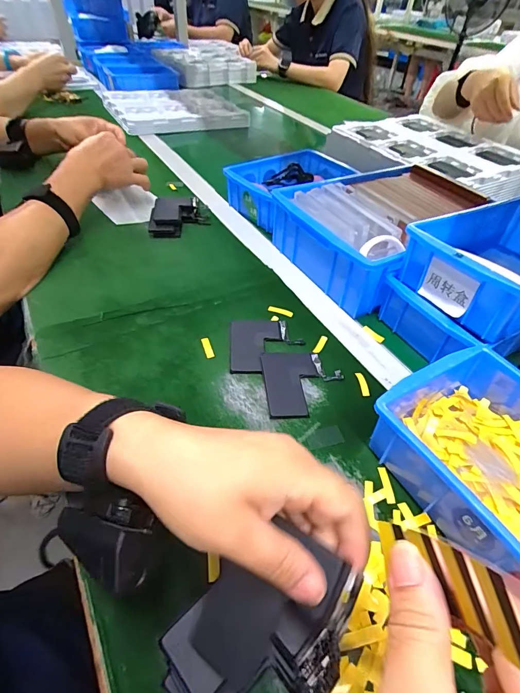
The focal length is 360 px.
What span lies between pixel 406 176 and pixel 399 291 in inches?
11.58

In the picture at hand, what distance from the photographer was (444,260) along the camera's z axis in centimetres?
33.9

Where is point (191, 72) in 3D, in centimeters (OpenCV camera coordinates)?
(-23.8, -95.5, 125.8)

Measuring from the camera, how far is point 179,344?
1.285 ft

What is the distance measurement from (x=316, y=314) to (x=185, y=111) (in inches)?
33.39

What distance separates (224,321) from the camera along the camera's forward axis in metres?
0.418

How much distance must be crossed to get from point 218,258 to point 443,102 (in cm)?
87.4

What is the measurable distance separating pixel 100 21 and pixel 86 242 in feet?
5.073

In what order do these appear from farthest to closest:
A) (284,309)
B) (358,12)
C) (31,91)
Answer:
(358,12)
(31,91)
(284,309)

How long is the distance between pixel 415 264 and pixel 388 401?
0.549 feet

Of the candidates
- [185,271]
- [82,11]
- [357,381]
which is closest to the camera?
[357,381]

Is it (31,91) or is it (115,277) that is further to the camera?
(31,91)

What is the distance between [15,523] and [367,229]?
1.087 meters

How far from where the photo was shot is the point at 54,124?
63.7 cm

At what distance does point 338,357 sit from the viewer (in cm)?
38.7

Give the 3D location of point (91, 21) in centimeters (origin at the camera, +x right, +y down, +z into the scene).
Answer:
(-68.2, -131.6, 146.4)

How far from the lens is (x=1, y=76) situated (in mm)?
1043

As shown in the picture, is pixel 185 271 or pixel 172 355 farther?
pixel 185 271

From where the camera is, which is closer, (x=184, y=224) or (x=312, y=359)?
(x=312, y=359)

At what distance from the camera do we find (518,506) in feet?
0.850

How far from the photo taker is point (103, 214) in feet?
1.934

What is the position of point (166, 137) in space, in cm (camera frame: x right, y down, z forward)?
(-23.9, -53.3, 91.9)

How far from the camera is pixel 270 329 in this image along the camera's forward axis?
41.1 centimetres
